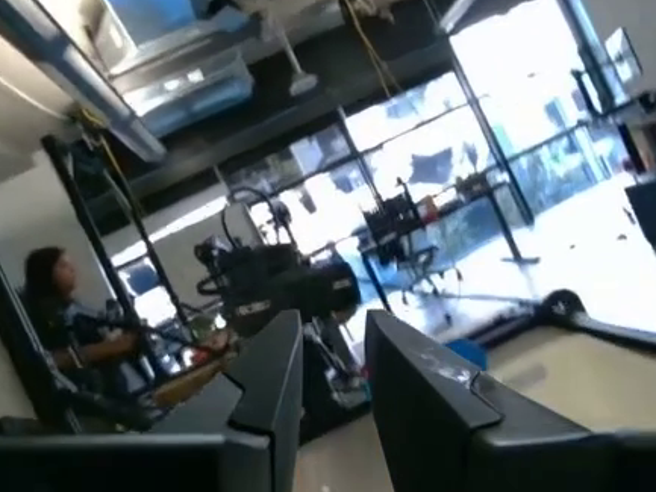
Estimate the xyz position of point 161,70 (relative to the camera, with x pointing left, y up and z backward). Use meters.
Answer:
(1.268, 1.334, -3.686)

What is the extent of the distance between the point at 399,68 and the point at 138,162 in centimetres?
247.5

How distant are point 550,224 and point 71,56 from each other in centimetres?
393.4

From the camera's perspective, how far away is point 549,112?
456.0 cm

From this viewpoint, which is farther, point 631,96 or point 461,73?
point 461,73

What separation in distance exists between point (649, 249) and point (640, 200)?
0.340 meters

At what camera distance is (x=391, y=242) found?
441.1 centimetres

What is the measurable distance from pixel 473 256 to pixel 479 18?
85.05 inches

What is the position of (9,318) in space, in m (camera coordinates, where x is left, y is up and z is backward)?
(0.463, -0.106, -0.685)

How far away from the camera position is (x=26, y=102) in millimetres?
3200

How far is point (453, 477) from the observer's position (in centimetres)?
6.6

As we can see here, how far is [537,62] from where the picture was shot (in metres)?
4.544

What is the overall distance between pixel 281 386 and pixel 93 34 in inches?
155.21

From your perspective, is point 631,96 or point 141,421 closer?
point 141,421

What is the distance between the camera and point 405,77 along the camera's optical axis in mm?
4548

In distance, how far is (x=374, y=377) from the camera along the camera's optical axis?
0.100m

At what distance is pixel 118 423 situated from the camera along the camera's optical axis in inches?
27.70

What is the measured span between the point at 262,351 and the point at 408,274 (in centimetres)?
440.2

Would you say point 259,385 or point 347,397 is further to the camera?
point 347,397

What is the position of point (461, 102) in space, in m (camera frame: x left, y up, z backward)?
(-1.197, 1.299, -4.563)

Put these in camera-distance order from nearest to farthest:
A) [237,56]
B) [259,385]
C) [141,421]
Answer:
1. [259,385]
2. [141,421]
3. [237,56]

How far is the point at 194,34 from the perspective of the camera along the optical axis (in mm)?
3588

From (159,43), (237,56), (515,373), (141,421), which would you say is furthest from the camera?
(237,56)
